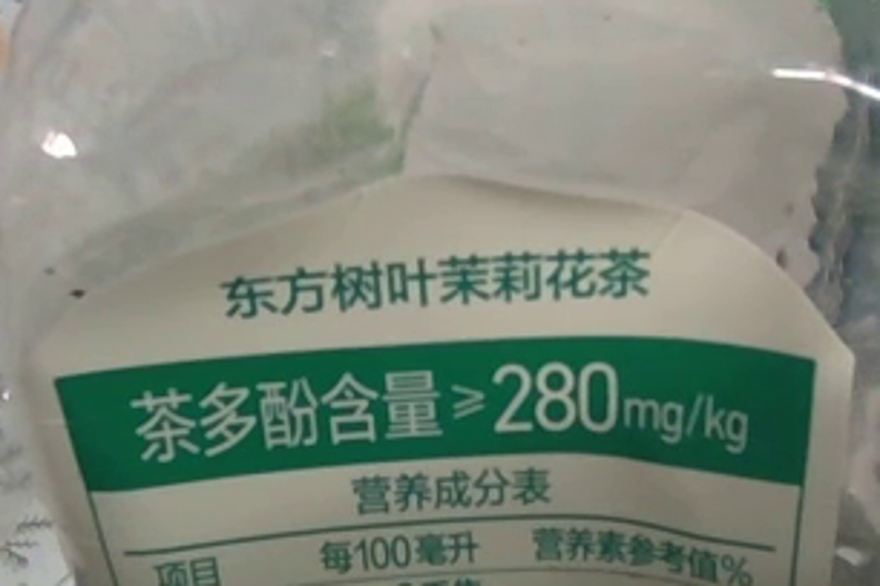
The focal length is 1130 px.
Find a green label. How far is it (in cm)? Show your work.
Position in the image: (714, 409)
Opposite edges: (64, 416), (809, 409)
Size in the image = √((809 − 64)² + (416 − 409)²) = 745 px
Actual size ≈ 4.1 cm
Distance = focal length × actual size ÷ size in the image = 1130 × 4.1 ÷ 745 = 6.2 cm
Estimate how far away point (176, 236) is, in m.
0.061
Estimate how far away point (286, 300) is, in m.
0.060
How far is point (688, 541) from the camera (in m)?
0.063
